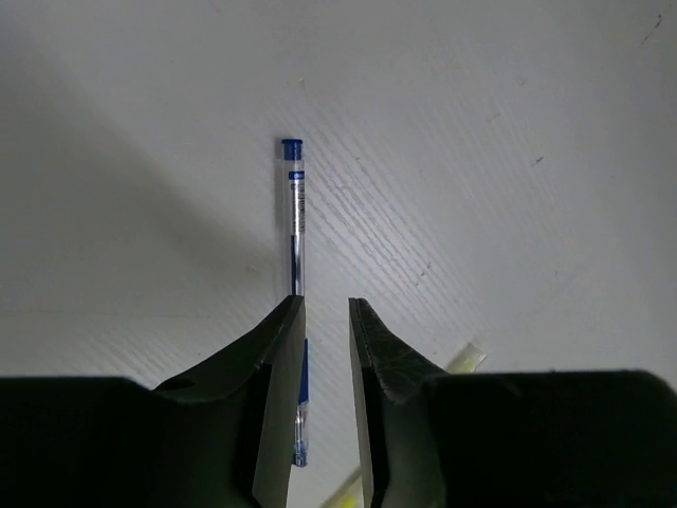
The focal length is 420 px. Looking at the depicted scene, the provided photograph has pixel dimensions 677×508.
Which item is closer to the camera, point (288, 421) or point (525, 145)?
point (288, 421)

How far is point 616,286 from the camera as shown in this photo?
246 mm

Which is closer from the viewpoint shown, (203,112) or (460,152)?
(203,112)

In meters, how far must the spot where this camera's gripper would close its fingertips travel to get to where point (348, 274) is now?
0.037

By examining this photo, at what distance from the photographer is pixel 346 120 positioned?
0.167 metres

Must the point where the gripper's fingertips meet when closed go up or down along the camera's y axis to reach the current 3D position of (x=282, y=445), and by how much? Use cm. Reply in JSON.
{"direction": "down", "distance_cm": 3.3}

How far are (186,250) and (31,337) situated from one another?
6.3cm

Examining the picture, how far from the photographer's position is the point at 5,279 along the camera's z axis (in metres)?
0.141

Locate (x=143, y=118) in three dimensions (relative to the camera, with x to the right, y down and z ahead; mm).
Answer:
(-69, -49, 143)

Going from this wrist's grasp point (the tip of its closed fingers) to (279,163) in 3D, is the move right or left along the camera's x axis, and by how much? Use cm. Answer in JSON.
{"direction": "left", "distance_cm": 1.8}

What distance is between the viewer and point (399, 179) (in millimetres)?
181

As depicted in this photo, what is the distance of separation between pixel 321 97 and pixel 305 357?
11.0cm

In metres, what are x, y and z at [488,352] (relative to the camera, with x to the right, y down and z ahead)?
(0.080, 0.050, 0.225)

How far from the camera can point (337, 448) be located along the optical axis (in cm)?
20.7

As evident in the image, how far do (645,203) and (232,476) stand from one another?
0.267m

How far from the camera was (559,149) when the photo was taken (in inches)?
8.13

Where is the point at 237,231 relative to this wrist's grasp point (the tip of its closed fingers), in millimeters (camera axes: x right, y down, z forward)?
(-35, -28, 14)

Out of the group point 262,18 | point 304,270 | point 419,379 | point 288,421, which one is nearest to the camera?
point 419,379

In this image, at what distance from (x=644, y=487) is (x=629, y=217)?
0.255 m

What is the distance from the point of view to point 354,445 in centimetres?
21.0

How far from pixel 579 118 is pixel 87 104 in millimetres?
216

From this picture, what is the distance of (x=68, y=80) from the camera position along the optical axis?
133 millimetres

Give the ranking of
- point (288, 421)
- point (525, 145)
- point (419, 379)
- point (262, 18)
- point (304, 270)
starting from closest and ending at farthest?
point (419, 379) < point (288, 421) < point (262, 18) < point (304, 270) < point (525, 145)

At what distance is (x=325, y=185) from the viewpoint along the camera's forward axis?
171 millimetres

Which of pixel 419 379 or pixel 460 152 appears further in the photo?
pixel 460 152

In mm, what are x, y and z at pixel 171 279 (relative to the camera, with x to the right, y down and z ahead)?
(-66, 8, 160)
